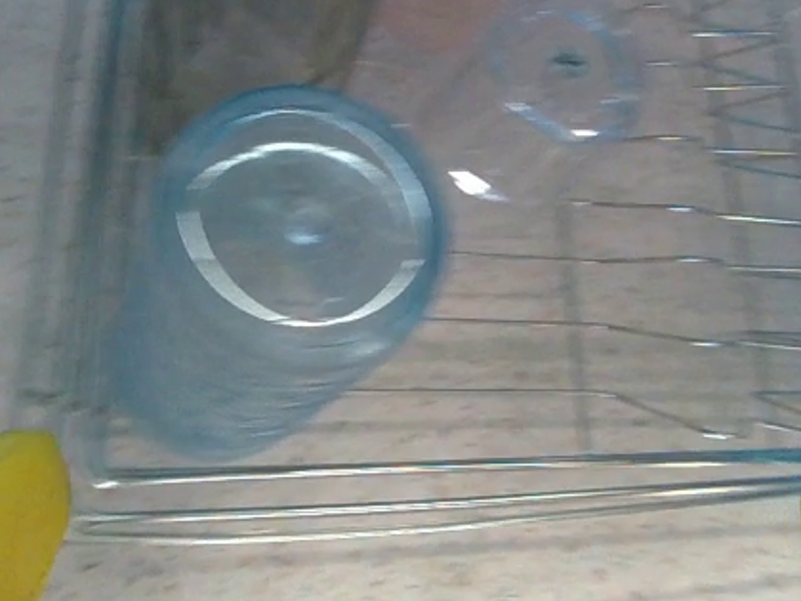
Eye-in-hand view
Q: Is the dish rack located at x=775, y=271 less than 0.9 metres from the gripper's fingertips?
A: yes
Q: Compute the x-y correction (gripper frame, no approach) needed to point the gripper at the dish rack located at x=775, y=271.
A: 0.197 metres to the right, 0.155 metres down
